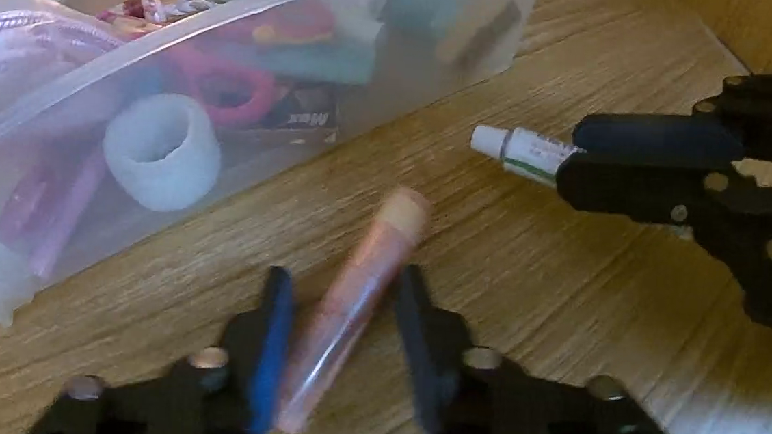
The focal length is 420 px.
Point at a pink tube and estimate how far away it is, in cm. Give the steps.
Position in the image: (344, 310)
Opposite edges: (324, 296), (367, 322)
Size in the image = √((367 − 324)² + (322 − 296)²) = 50 px
Actual size ≈ 1.4 cm
Distance from the camera = focal length × actual size ÷ size in the image = 420 × 1.4 ÷ 50 = 11.8 cm
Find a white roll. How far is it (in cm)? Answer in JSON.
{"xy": [162, 150], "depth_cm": 11.0}
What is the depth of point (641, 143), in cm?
10.7
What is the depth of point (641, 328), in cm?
11.4
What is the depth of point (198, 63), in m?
0.094
